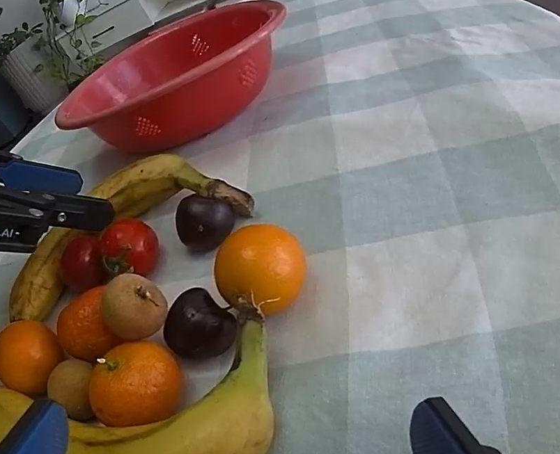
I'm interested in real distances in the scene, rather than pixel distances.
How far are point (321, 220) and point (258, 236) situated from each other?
48mm

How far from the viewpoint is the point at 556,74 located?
0.737 feet

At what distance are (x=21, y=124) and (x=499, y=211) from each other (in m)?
2.766

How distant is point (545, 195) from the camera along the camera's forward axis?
0.167 metres

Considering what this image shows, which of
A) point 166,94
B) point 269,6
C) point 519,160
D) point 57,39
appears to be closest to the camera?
point 519,160

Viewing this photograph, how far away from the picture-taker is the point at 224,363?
0.164 m

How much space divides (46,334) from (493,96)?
0.278m

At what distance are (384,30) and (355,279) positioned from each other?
263 millimetres

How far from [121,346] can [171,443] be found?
0.055 metres

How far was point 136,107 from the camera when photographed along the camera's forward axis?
0.774 ft

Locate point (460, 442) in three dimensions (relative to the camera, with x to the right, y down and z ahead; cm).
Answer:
(4.1, 4.6, 7.9)

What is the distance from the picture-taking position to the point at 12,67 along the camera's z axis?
1889 mm

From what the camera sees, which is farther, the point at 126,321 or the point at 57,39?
the point at 57,39

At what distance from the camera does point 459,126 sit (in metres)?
0.216

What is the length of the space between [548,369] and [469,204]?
3.29 inches

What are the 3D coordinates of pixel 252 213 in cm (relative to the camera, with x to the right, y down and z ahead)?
(-1.4, -0.7, 22.2)

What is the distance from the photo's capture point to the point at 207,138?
0.963 ft

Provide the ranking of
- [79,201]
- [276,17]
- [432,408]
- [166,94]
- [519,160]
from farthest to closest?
[276,17], [166,94], [79,201], [519,160], [432,408]

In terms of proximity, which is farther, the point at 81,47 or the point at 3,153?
the point at 81,47

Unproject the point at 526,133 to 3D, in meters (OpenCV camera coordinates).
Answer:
(0.131, -0.053, 0.196)

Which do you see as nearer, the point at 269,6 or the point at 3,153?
the point at 3,153

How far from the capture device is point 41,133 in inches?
18.28

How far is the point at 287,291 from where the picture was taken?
159 millimetres
